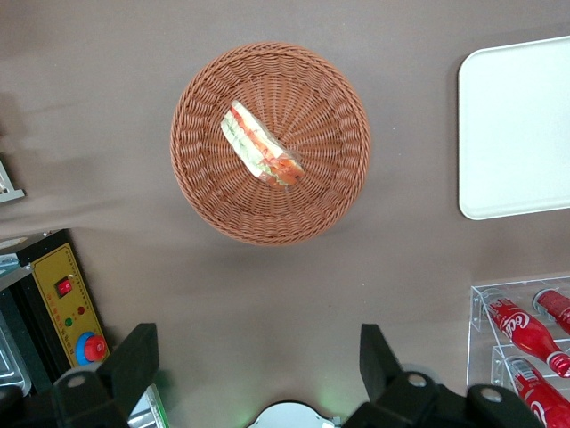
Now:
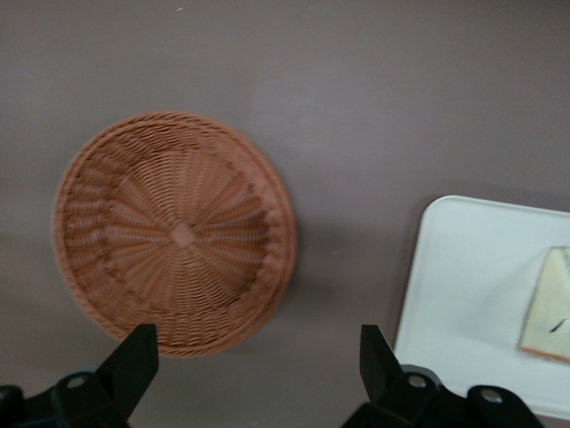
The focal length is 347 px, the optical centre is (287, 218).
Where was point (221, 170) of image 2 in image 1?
[288, 87]
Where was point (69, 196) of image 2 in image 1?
[180, 142]
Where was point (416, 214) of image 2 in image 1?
[452, 76]
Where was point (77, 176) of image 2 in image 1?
[182, 123]
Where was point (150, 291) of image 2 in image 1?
[257, 203]
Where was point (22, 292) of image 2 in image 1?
[155, 238]
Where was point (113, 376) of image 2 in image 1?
on the gripper
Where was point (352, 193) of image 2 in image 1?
[397, 75]
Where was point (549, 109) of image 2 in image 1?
out of view
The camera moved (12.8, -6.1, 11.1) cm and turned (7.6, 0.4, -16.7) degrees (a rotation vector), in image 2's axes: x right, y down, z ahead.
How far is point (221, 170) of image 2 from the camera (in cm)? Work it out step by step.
In image 1: (288, 87)
Lens distortion: small
Without the rotation = (288, 87) rotated by (-7.6, -0.4, 16.7) degrees = (315, 142)
Parallax in x = 315 - 221 = 94 px
Pixels from centre = 315 - 287 = 28 px
Depth = (focal length * move right - pixels from centre * move ahead) / parallax = (347 * 12.8 - 28 * 11.1) / 94 = (4441.6 - 310.8) / 94 = 4130.8 / 94 = 43.9 cm
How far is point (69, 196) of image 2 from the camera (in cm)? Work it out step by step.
In image 1: (180, 142)
Lens distortion: small
Without the rotation = (180, 142) rotated by (-7.6, -0.4, 16.7) degrees = (199, 161)
Parallax in x = 199 - 69 = 130 px
Pixels from centre = 199 - 287 = -88 px
Depth = (focal length * move right - pixels from centre * move ahead) / parallax = (347 * 12.8 - (-88) * 11.1) / 130 = (4441.6 - (-976.8)) / 130 = 5418.4 / 130 = 41.7 cm
